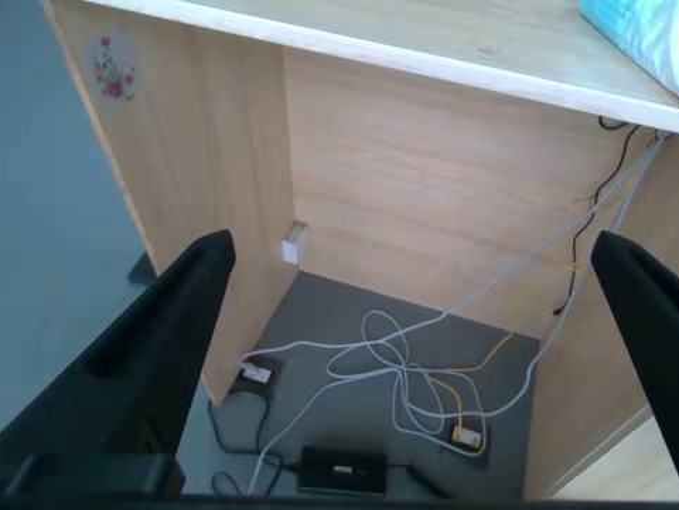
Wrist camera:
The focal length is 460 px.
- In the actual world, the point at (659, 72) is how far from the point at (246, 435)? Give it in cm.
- Around 101.7 centimetres, point to point.
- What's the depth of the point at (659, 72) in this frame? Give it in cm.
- It's about 34.9 centimetres away.
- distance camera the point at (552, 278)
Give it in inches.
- About 40.5 inches from the camera.
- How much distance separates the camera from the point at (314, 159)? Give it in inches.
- Roughly 40.7 inches from the viewpoint.
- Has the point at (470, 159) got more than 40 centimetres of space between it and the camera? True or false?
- True
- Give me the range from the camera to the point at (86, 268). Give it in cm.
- The point at (86, 268) sits about 135.5 centimetres away.
